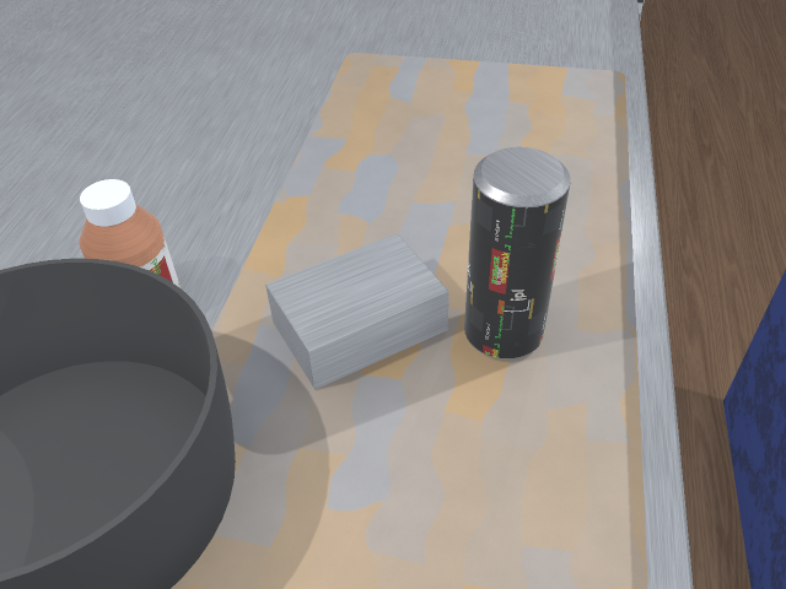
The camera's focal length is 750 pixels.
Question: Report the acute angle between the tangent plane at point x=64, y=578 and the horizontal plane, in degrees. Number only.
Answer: 89

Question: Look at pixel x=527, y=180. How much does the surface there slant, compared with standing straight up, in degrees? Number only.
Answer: 90

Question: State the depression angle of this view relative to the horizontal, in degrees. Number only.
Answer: 45

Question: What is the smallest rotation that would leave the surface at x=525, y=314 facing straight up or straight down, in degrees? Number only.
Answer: 90

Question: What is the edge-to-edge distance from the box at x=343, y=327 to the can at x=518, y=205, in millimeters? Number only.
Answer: 11

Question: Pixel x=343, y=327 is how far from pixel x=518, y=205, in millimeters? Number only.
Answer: 135

